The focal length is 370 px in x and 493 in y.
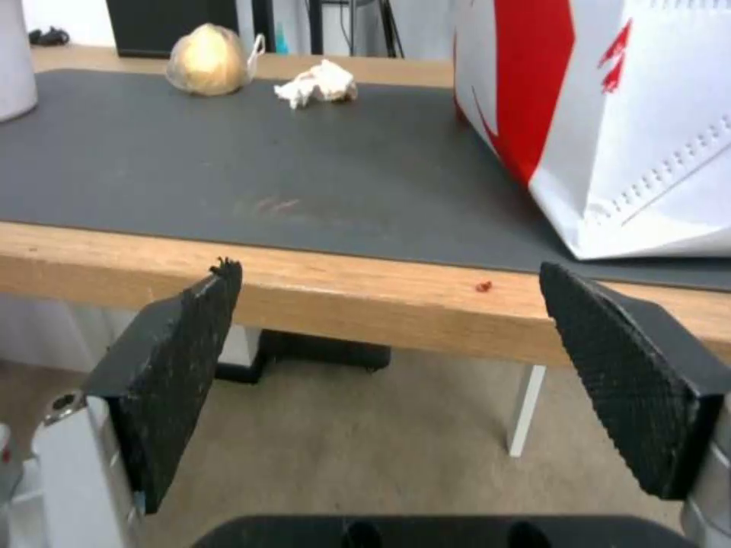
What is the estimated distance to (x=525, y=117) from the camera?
0.229m

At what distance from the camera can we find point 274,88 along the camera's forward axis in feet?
1.645

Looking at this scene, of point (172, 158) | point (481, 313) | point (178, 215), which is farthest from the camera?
point (172, 158)

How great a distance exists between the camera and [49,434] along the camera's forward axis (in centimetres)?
6.4

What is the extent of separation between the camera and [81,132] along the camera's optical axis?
1.241 feet

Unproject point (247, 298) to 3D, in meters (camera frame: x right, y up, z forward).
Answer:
(-0.065, -0.011, 0.198)

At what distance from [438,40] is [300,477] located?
254.6 centimetres

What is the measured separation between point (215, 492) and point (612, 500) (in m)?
1.056

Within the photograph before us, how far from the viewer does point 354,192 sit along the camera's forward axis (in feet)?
0.905

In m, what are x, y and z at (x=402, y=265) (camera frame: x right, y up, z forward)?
(0.019, 0.003, 0.208)

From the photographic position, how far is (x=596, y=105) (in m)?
0.189

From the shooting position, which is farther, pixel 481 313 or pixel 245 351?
pixel 245 351

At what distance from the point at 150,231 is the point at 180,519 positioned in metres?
0.924

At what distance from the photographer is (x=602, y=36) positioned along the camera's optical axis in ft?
0.591

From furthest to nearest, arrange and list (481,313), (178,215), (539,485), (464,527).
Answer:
(539,485) > (178,215) > (481,313) > (464,527)

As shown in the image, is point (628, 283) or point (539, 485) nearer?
point (628, 283)

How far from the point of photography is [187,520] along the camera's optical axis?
93.0 cm

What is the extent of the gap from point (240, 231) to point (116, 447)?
17.2 centimetres

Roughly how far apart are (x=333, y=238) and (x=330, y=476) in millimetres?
892

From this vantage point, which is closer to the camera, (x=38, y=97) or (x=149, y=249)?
(x=149, y=249)

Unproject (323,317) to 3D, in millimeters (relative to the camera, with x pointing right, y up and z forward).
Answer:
(-24, -18, 195)

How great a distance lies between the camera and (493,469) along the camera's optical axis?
40.37 inches

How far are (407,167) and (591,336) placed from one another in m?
0.228
